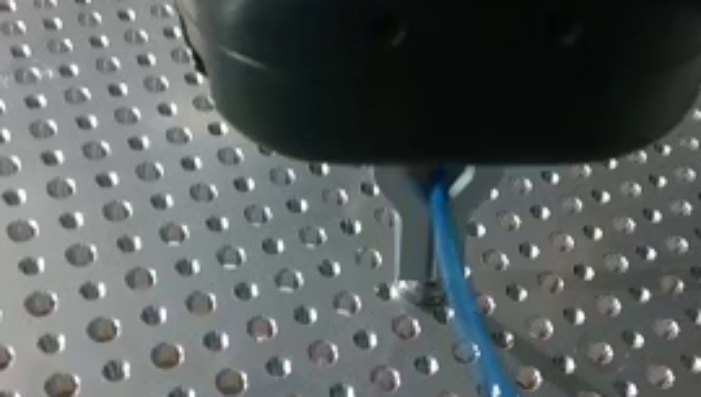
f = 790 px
1. What's the depth to pixel [11, 336]? Report lengths in cm. Leave out the unit.
22
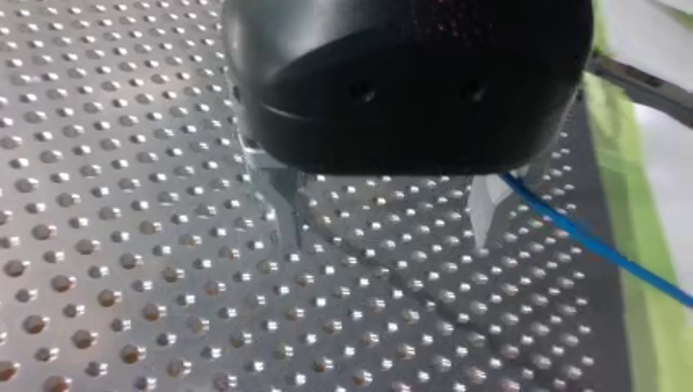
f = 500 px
2. What's the depth to pixel [610, 167]? Report lengths in cm. Leave out the unit.
41
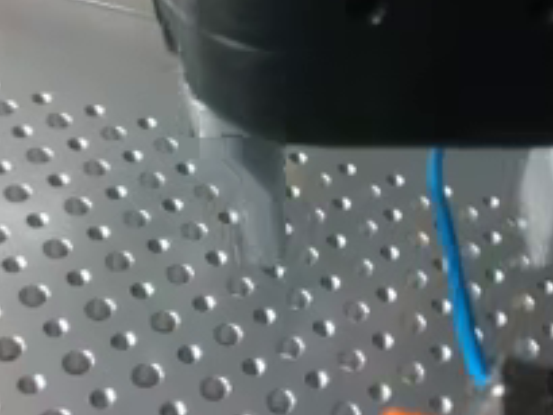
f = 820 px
3. What's the depth to pixel [20, 340]? Report lengths in cm. Leave out the unit.
25
